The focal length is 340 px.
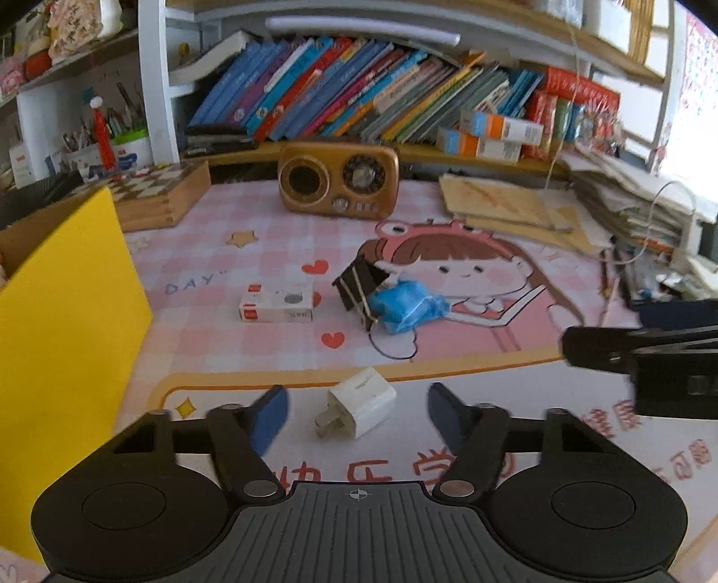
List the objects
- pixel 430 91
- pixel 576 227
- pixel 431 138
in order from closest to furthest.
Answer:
pixel 576 227 → pixel 430 91 → pixel 431 138

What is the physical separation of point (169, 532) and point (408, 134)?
606 millimetres

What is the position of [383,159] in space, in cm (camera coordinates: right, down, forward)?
(2.5, -15.8, 32.8)

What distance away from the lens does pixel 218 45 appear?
14.13 inches

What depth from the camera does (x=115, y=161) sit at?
0.45 metres

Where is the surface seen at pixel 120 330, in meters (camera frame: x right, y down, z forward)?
(-0.167, 0.014, 0.190)

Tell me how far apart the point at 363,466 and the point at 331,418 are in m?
0.03

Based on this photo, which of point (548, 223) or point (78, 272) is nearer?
point (78, 272)

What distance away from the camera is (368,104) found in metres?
0.49

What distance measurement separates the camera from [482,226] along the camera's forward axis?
0.38 metres

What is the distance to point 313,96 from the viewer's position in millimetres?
475

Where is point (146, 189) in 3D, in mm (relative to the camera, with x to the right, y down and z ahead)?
(-278, -156, 350)

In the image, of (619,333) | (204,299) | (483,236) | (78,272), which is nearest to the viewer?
(619,333)

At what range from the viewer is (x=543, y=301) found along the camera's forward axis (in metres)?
0.28

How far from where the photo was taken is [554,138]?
529mm

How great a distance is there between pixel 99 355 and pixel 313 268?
196 millimetres

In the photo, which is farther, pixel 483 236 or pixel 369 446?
pixel 483 236

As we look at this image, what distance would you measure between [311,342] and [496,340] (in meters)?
0.14

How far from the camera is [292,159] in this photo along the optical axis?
13.25 inches

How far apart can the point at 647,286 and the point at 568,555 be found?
1.356ft

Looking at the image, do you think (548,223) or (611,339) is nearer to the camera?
(611,339)

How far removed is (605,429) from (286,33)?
2.137ft

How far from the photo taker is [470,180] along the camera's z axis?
481 mm
